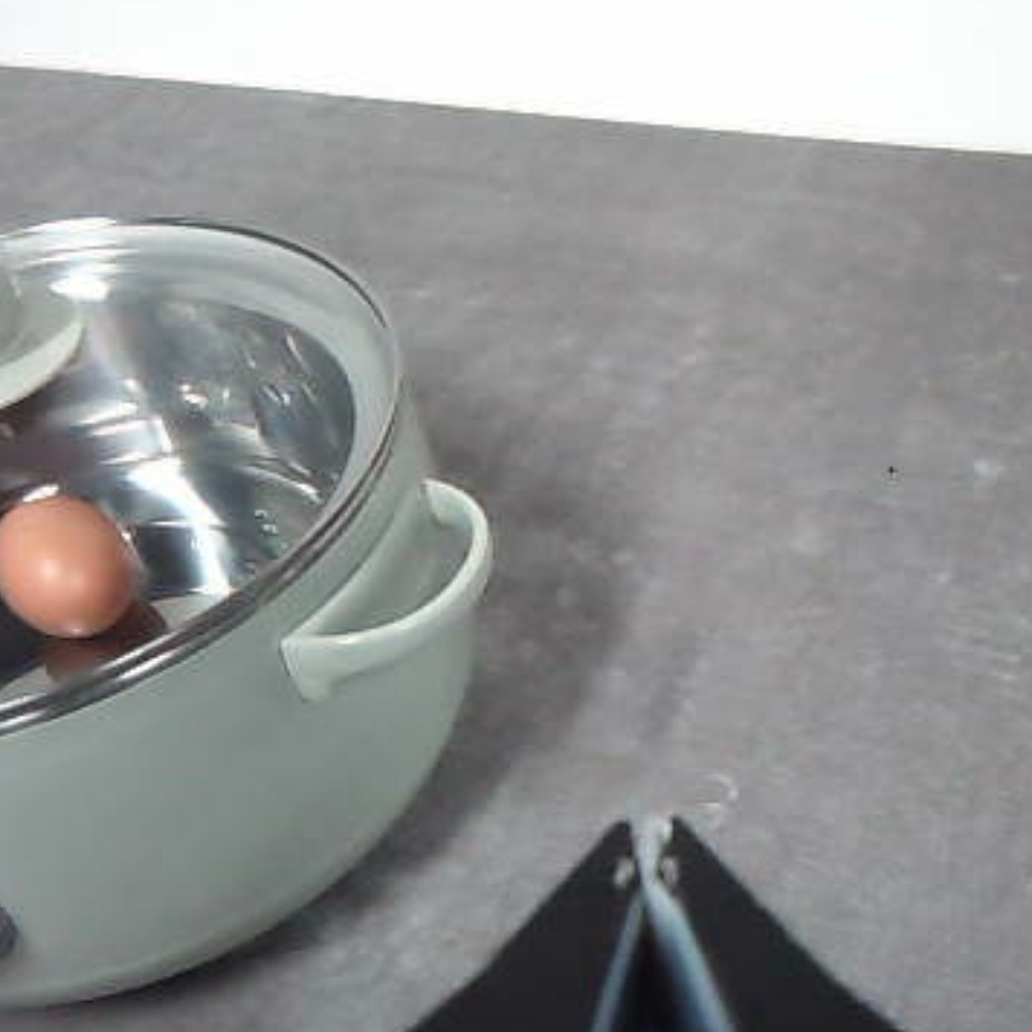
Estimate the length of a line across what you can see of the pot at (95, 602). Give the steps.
True span ≈ 25.1 cm
Edges: (95, 221), (95, 995)
Span in the image = 995 - 221 = 774 px
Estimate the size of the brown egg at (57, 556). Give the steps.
True span ≈ 4.6 cm
Edges: (31, 502), (95, 632)
Span in the image = sqrt((95 - 31)^2 + (632 - 502)^2) = 145 px
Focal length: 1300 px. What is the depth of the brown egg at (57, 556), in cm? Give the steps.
Distance = focal length * true span / span in the image = 1300 * 4.6 / 145 = 41.2 cm
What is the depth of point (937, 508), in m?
0.533
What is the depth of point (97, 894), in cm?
34.4
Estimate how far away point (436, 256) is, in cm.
70.2
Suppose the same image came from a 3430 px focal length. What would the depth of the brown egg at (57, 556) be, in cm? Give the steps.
Distance = focal length * true span / span in the image = 3430 * 4.6 / 145 = 108.8 cm
